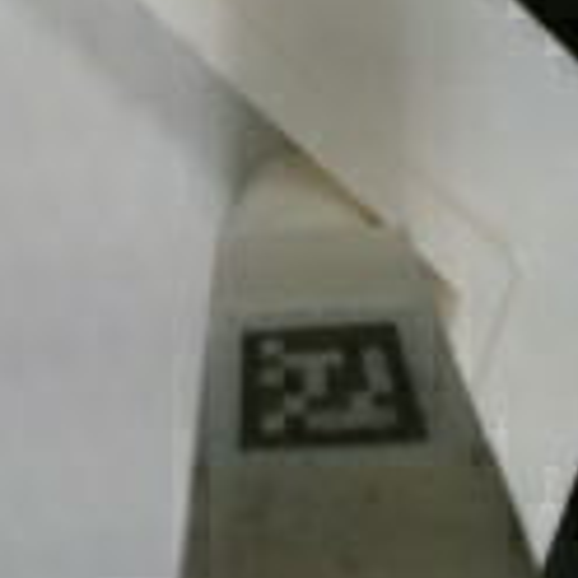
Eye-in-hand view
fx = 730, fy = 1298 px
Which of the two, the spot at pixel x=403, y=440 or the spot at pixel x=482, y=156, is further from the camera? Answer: spot at pixel x=482, y=156
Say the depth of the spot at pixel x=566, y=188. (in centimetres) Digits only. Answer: 12.1
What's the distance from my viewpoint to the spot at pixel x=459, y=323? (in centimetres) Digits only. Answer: 12.4
